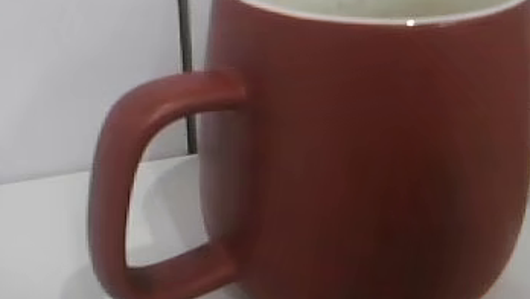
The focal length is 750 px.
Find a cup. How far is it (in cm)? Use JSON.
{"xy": [361, 95], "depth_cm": 15.8}
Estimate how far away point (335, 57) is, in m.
0.156
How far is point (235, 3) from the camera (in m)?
0.167
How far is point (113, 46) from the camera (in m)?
0.257
